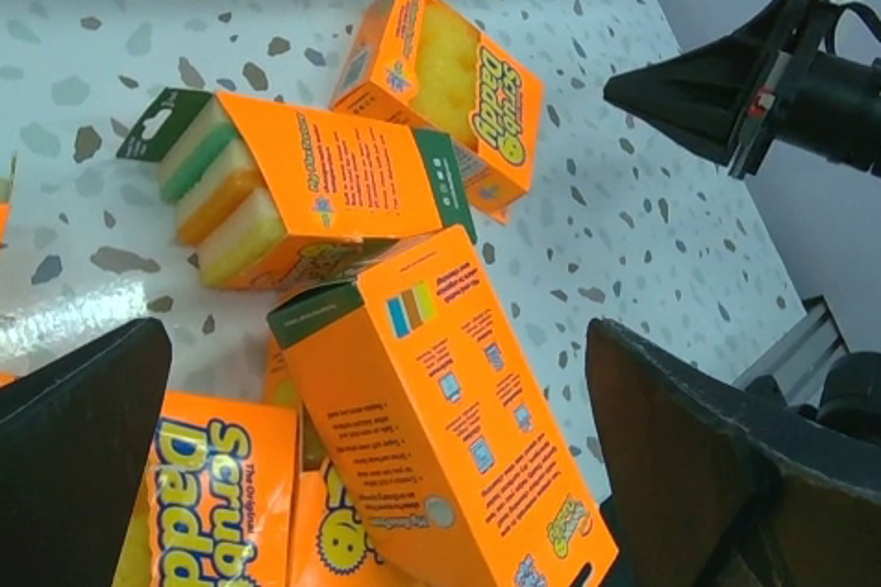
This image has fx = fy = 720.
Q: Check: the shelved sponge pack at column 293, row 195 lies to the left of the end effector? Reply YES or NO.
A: YES
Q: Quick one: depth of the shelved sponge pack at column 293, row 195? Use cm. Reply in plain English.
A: Along the camera's viewing axis, the shelved sponge pack at column 293, row 195 is 31.3 cm out.
